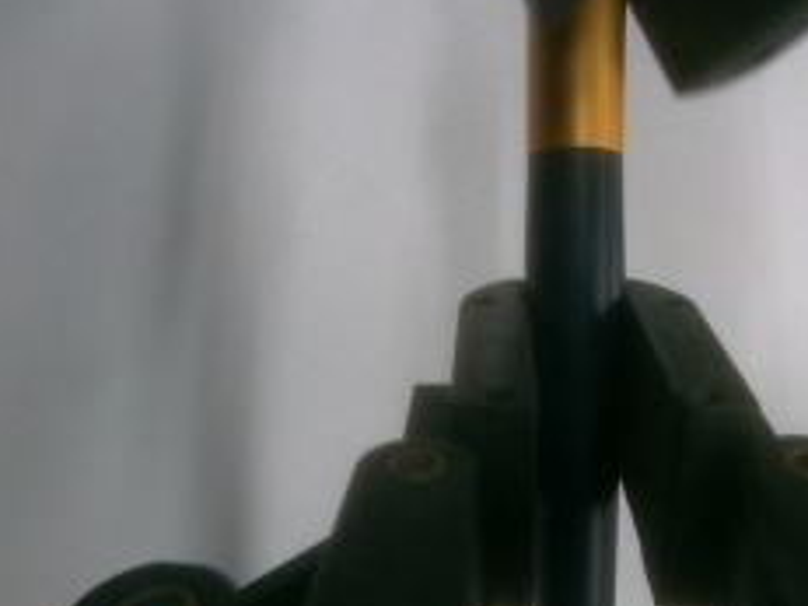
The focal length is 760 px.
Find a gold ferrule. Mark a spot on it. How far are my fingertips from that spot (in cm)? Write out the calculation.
Where the fingertips would meet: at (558, 339), depth: about 11.2 cm
Gold ferrule: at (575, 47), depth: about 8.6 cm
Ahead = object depth - fingertip depth = 8.6 - 11.2 = -2.6 cm
Right of the fingertips: about 0.0 cm
Down from the fingertips: about -3.4 cm
Straight-line distance = sqrt(ahead^2 + right^2 + down^2) = sqrt((-2.6)^2 + 0.0^2 + (-3.4)^2) = 4.3 cm
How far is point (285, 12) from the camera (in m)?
0.170
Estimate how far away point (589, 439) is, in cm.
9.1
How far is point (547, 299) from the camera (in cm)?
9.1
